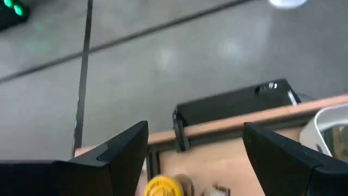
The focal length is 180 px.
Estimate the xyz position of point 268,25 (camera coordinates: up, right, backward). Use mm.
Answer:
(560, 697, -1313)

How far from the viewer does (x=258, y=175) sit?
0.088 meters

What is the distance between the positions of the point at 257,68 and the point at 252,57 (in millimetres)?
89

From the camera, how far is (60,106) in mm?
1600

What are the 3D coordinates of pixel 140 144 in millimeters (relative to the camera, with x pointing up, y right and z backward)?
(-22, -18, -88)

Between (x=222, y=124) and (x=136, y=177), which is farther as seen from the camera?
(x=222, y=124)

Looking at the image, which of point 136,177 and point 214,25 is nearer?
point 136,177

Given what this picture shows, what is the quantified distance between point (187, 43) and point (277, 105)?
4.054 ft

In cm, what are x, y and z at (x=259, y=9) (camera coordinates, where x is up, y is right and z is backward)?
(71.1, 66.6, -138.2)

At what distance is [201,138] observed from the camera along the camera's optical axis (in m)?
0.321

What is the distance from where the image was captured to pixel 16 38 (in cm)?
223.7

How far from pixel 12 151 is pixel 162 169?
1914mm

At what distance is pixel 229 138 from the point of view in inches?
12.42

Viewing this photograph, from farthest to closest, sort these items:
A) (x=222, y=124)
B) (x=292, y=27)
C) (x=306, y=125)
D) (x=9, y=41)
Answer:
1. (x=9, y=41)
2. (x=292, y=27)
3. (x=222, y=124)
4. (x=306, y=125)

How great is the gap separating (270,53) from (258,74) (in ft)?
0.591

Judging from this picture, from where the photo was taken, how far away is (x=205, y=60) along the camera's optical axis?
53.39 inches

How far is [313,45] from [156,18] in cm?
129.6

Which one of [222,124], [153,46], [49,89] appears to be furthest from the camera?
[49,89]

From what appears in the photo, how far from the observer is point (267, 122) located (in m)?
0.307

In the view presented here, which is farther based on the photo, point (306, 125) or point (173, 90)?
point (173, 90)

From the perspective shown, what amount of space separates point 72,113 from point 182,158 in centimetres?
151.7

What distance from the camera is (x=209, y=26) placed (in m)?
1.467

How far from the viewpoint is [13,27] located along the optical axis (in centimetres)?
232.8
